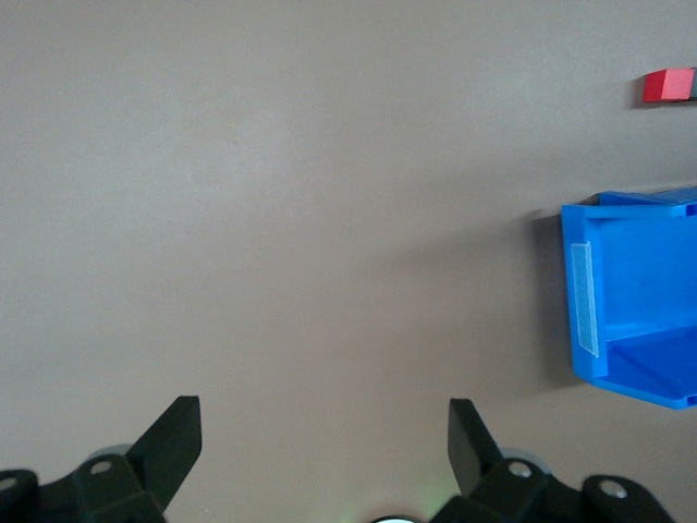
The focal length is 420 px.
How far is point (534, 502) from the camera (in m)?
0.09
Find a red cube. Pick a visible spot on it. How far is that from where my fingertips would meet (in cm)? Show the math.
Where the fingertips would meet: pixel (325, 425), depth ~ 16.4 cm
Red cube: pixel (669, 84), depth ~ 52.4 cm
Ahead = object depth - fingertip depth = 52.4 - 16.4 = 36.0 cm
Right of the fingertips ~ 40.7 cm
Down from the fingertips ~ -28.9 cm
Straight-line distance = sqrt(ahead**2 + right**2 + down**2) = sqrt(36.0**2 + 40.7**2 + (-28.9)**2) = 61.5 cm
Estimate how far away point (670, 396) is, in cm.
49.2
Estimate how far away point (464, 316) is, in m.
0.60
